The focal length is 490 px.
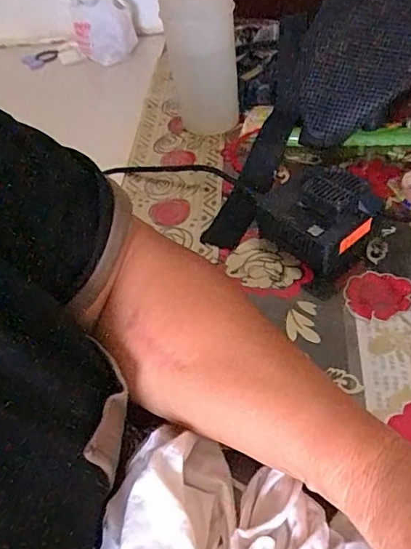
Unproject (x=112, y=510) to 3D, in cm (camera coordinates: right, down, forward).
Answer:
(-4.7, 12.0, 25.7)

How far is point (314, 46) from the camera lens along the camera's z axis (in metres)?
0.632

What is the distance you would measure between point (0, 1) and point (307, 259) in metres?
2.004

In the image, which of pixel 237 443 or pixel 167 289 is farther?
pixel 167 289

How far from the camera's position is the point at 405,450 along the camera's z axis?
0.206 metres

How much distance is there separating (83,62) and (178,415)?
100.29 inches

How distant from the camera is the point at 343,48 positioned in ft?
1.999

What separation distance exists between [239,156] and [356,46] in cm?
25.1

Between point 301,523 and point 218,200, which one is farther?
point 218,200

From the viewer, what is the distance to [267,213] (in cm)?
42.4

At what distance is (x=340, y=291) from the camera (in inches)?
14.11

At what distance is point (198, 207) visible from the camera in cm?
44.6

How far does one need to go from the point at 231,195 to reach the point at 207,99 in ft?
0.406

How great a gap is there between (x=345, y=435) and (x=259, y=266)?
0.193 meters

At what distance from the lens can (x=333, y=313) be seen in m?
0.349

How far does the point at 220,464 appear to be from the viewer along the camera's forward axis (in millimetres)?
282

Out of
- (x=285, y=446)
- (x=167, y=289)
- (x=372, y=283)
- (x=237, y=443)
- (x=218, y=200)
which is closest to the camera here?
(x=285, y=446)

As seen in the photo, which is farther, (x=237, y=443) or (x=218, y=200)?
(x=218, y=200)

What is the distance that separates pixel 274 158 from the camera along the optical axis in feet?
1.568

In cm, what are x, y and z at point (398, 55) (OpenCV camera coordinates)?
(23.3, -26.5, 58.3)

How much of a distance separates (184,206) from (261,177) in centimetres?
7.7

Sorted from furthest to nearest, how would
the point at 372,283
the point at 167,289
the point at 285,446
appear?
the point at 372,283 > the point at 167,289 > the point at 285,446

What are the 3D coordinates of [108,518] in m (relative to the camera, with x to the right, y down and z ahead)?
(-0.049, 0.123, 0.254)
